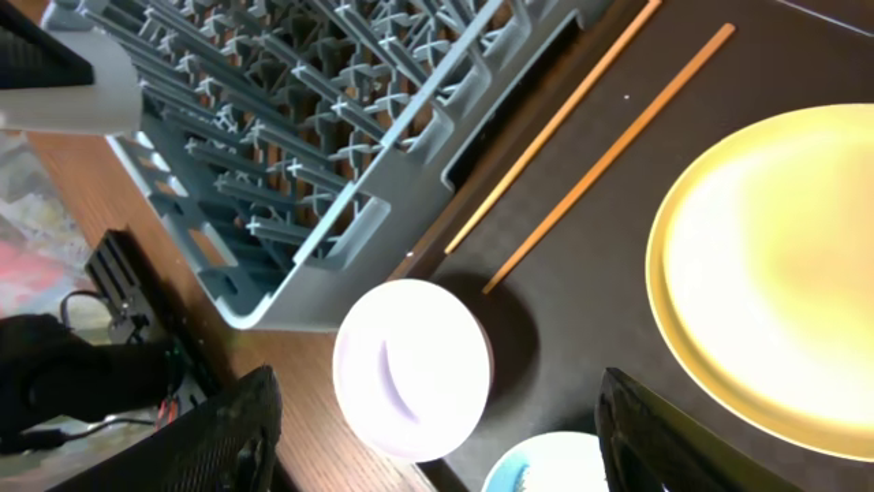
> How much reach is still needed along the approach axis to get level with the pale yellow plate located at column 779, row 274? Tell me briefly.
The pale yellow plate located at column 779, row 274: 153 mm.
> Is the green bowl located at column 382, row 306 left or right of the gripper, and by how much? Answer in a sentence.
No green bowl in view, so I can't say.
